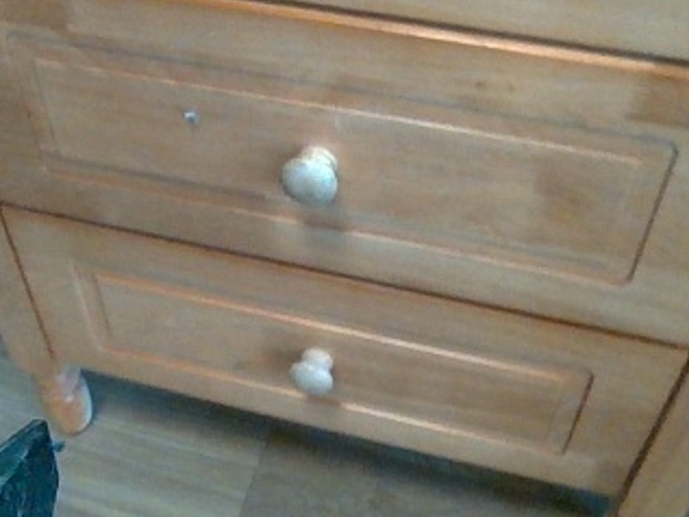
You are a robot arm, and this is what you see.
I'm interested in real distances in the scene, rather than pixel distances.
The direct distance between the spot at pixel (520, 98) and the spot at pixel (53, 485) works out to 27 cm.
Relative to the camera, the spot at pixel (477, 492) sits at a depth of 64 cm.
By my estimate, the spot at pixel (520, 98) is 34 cm from the camera.
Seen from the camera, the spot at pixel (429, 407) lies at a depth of 51 cm.
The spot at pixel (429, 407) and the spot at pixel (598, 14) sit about 27 cm from each other.
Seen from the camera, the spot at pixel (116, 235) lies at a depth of 47 cm.
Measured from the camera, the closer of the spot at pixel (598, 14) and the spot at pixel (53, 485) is the spot at pixel (53, 485).
